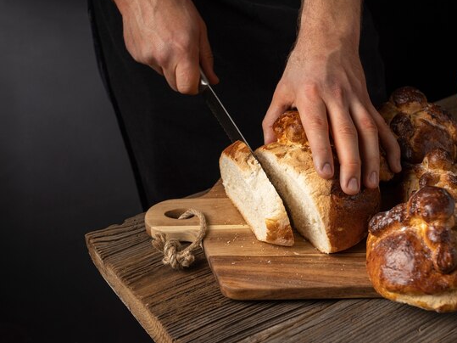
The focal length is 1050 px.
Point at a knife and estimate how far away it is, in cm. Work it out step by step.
Pixel: (220, 110)
Edge pixels: (199, 70), (251, 151)
Size in pixels = √((251 − 199)² + (151 − 70)²) = 96 px
Real size ≈ 10.3 cm
Depth = focal length × real size ÷ size in pixels = 1050 × 10.3 ÷ 96 = 112.7 cm
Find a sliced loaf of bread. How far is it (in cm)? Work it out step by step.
Pixel: (314, 192)
Edge pixels: (274, 126), (355, 243)
Size in pixels = √((355 − 274)² + (243 − 126)²) = 142 px
Real size ≈ 13.6 cm
Depth = focal length × real size ÷ size in pixels = 1050 × 13.6 ÷ 142 = 100.6 cm
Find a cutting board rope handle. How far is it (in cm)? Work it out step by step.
Pixel: (175, 244)
Edge pixels: (164, 264), (203, 214)
Size in pixels = √((203 − 164)² + (264 − 214)²) = 63 px
Real size ≈ 6.0 cm
Depth = focal length × real size ÷ size in pixels = 1050 × 6.0 ÷ 63 = 100.0 cm
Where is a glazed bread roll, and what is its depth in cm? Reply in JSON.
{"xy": [436, 254], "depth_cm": 87.3}
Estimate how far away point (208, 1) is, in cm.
130.5
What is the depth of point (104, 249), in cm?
105.4
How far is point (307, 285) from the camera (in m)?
0.954
